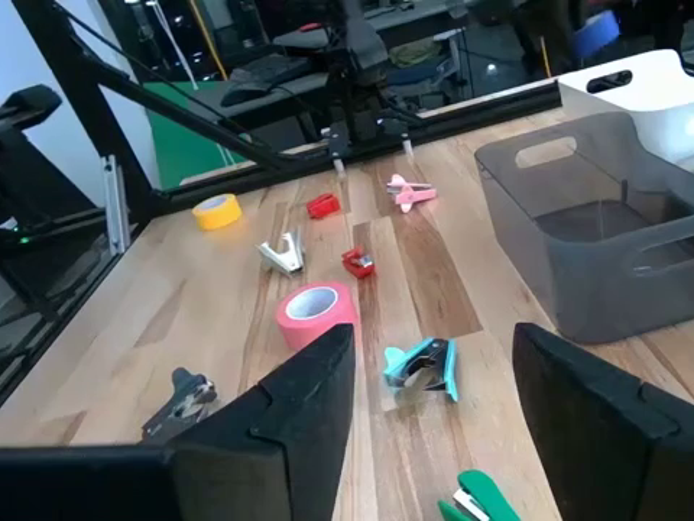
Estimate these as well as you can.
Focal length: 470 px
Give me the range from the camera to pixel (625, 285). 9.9 in
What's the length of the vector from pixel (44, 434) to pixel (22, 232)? 21.6 in
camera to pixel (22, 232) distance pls 31.8 in
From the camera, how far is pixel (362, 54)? 25.3 in
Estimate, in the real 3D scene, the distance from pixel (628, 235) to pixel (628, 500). 8.2 in
